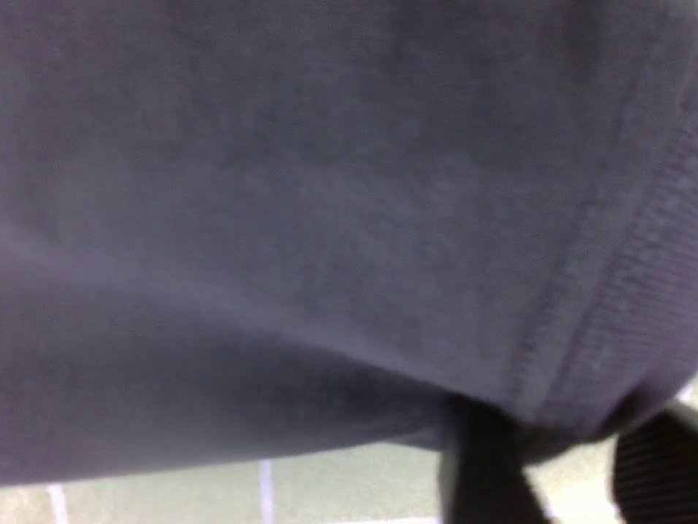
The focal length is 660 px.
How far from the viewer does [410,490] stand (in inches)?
6.04

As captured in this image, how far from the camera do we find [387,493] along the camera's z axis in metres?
0.153

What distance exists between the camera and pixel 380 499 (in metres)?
0.154

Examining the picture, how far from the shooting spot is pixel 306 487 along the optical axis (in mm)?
150
